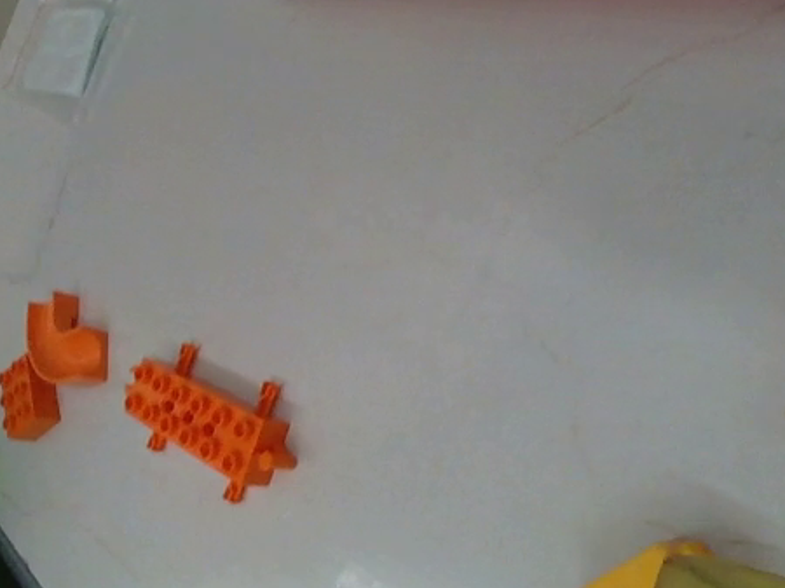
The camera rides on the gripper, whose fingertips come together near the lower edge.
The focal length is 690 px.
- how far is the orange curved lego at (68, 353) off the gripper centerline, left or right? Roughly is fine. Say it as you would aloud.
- One hundred forty-eight millimetres to the left
